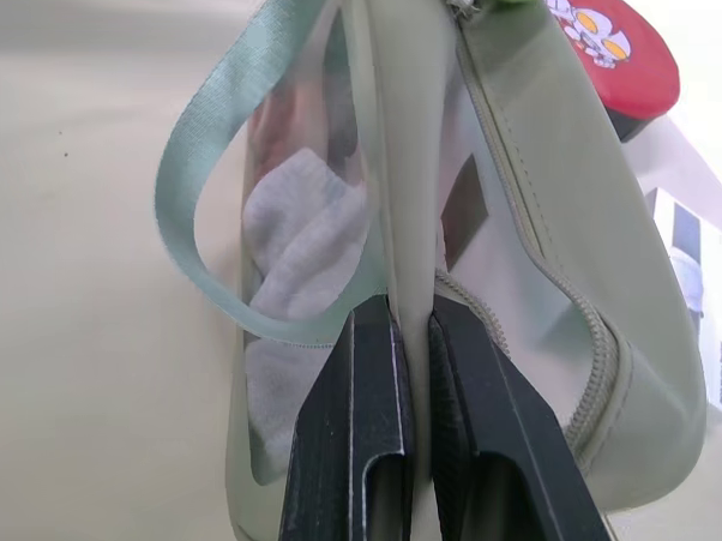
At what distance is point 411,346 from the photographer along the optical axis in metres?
0.077

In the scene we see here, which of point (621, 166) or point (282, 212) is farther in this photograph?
point (282, 212)

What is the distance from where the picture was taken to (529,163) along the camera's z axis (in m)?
0.117

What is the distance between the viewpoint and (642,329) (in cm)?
9.7

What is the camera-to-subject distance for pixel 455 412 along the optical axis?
0.063 m

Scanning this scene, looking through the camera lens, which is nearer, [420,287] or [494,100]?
[420,287]

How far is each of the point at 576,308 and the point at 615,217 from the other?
1.18 inches

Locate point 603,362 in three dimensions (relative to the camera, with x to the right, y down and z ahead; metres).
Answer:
(0.044, 0.017, 0.086)

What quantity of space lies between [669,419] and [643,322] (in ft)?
0.066

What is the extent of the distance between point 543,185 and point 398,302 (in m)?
0.057

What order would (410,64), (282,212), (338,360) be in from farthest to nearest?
(282,212) > (410,64) > (338,360)

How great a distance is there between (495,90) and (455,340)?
0.081 metres

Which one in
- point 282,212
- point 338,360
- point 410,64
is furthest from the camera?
point 282,212

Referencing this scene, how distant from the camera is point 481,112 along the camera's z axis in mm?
123

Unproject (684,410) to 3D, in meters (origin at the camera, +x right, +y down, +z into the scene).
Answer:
(0.062, 0.027, 0.090)

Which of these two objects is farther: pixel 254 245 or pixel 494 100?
pixel 254 245

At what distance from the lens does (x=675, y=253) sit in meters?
0.350

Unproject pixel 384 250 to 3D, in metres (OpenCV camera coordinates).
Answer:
(0.004, -0.004, 0.087)

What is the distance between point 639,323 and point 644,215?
2.9 centimetres

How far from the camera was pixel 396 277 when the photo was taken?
8.3 cm

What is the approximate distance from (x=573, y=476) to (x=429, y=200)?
5.0cm

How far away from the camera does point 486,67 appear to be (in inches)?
5.01

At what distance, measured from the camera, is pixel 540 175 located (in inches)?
4.54
